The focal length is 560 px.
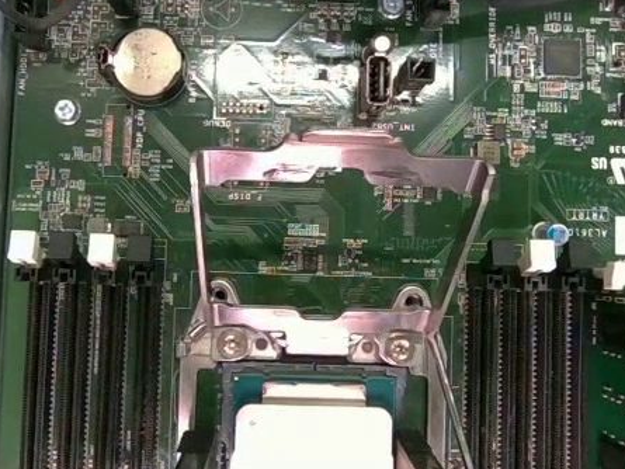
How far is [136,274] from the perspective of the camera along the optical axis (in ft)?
0.478

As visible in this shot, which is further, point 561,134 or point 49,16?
point 561,134

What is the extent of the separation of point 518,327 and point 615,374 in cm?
2.6

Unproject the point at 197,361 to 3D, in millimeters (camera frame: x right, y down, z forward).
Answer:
(-32, 36, 155)

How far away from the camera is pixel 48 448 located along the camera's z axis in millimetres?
151

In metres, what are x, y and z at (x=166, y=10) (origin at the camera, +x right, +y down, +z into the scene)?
(-0.043, -0.067, 0.161)

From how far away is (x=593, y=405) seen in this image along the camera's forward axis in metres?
0.158

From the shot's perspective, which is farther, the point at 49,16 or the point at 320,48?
the point at 320,48

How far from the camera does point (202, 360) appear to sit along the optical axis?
15.5 centimetres

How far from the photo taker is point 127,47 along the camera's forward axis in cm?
15.4

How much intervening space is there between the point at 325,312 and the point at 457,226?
0.046 m

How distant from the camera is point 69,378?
15.2cm

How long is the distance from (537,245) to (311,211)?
6.1 centimetres

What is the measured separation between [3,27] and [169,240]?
3.04 inches

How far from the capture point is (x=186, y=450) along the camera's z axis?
13.4cm

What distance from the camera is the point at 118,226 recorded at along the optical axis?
0.157 meters

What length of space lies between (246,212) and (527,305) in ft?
0.275

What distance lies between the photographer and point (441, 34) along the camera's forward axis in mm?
168

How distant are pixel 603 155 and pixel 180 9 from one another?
0.436 feet

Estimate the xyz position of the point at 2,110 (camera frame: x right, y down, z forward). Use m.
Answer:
(-0.089, -0.036, 0.153)
